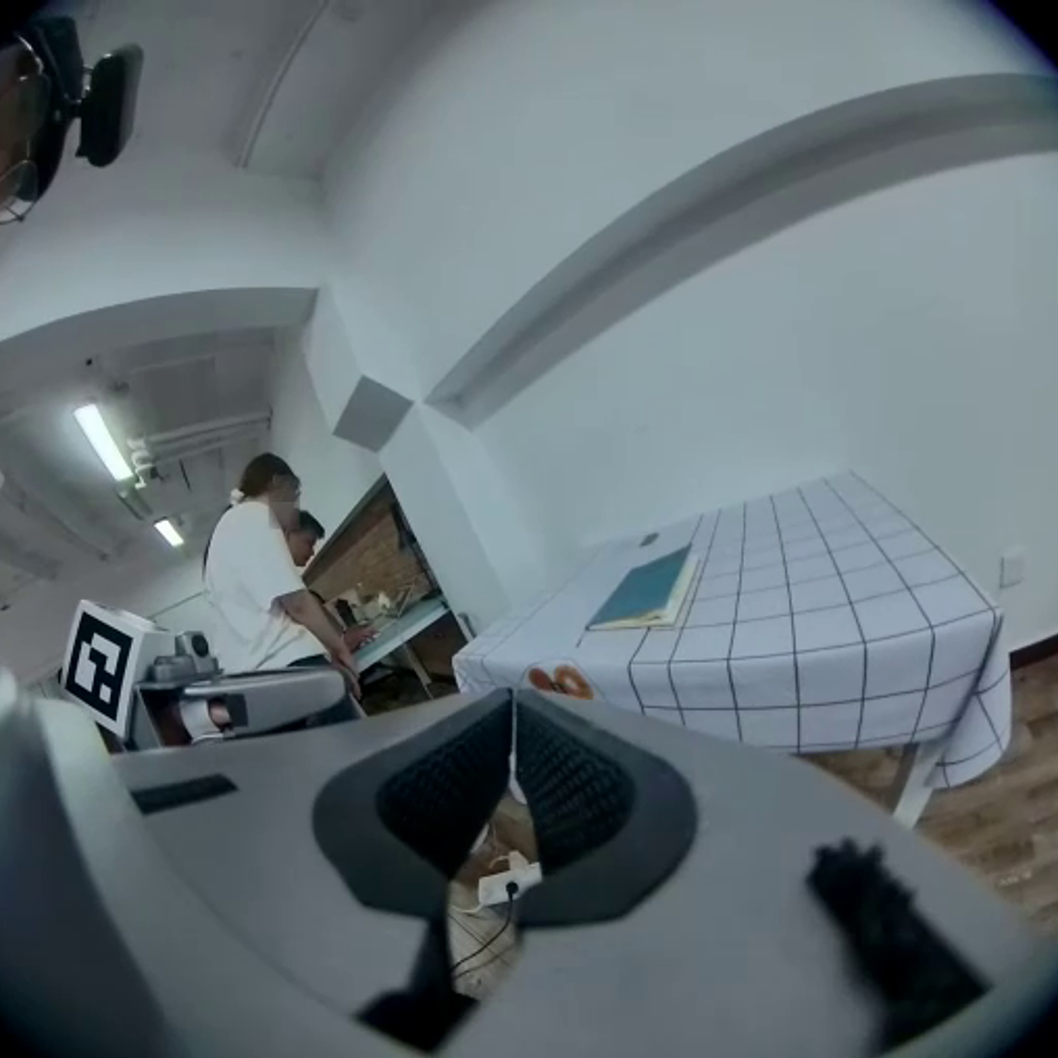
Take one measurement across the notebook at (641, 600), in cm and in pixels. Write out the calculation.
Physical size ≈ 18.4 cm
Endpoints: (587, 626), (691, 578)
Size in the image = √((691 - 587)² + (626 - 578)²) = 115 px
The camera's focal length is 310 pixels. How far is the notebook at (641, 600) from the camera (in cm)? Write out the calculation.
Distance from the camera = focal length · physical size / size in the image = 310 · 18.4 / 115 = 49.6 cm
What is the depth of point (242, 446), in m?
2.981
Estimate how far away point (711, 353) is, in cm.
61.2
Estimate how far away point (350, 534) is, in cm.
227.8
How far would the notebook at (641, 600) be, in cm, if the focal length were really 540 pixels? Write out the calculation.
Distance from the camera = focal length · physical size / size in the image = 540 · 18.4 / 115 = 86.4 cm
